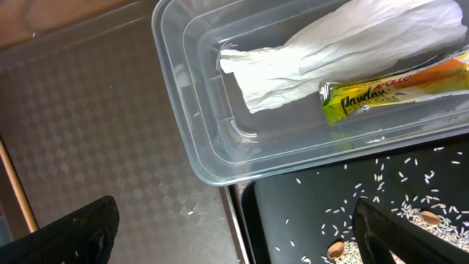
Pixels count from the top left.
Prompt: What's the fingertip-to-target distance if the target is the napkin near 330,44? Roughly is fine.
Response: 7 inches

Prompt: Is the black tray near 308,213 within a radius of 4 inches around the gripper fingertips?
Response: no

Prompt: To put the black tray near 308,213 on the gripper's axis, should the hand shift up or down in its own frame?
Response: down

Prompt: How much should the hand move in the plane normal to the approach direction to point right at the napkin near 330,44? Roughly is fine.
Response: right: 3 inches and up: 2 inches

